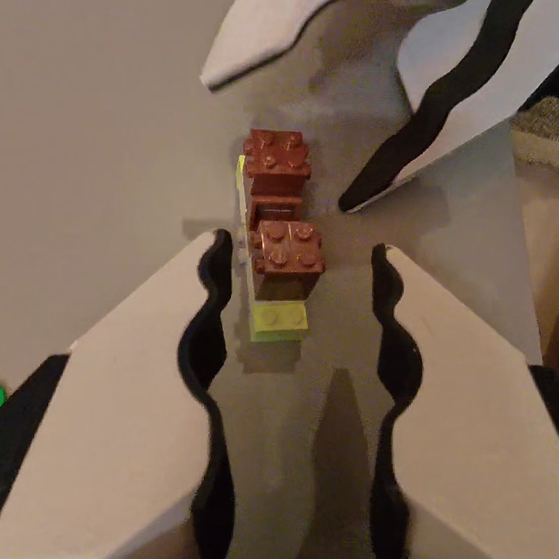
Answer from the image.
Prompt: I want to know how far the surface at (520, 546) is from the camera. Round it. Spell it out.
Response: six centimetres

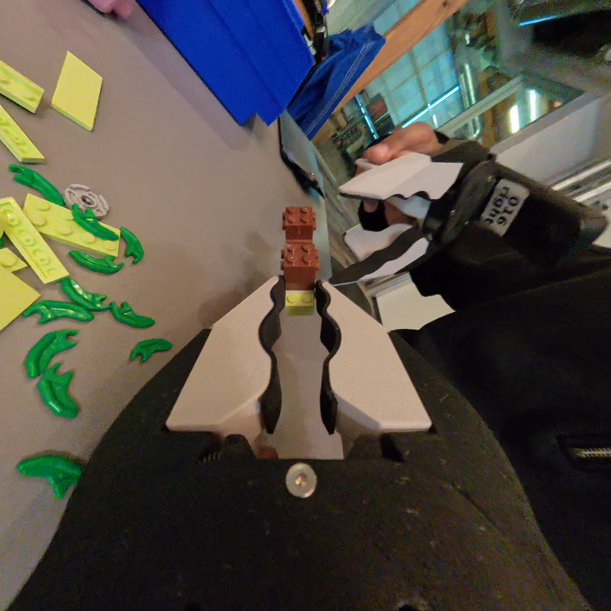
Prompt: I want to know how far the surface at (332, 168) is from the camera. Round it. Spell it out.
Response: four hundred forty-seven centimetres

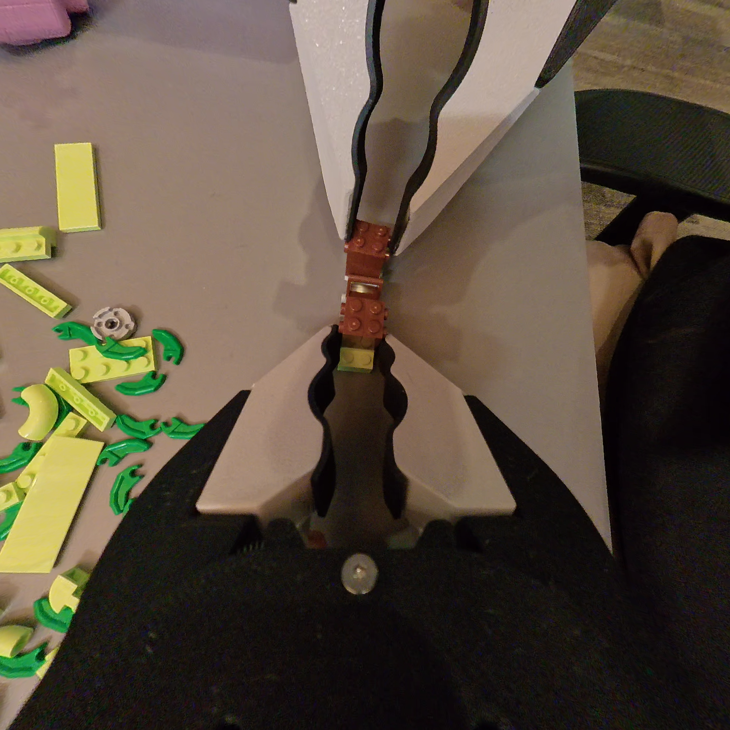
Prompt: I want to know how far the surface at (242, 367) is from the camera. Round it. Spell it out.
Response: fourteen centimetres

